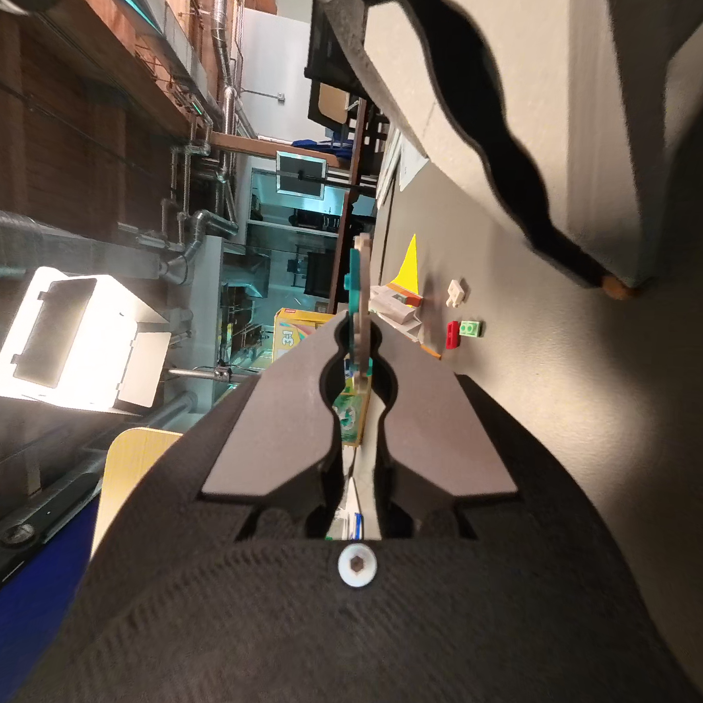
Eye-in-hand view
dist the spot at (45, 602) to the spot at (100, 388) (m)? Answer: About 1.252 m
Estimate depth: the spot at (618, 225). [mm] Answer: About 68 mm
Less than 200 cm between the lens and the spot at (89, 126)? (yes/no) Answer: No
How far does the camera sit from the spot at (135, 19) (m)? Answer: About 2.962 m
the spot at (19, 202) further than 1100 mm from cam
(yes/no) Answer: Yes
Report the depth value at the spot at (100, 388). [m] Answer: About 0.674 m
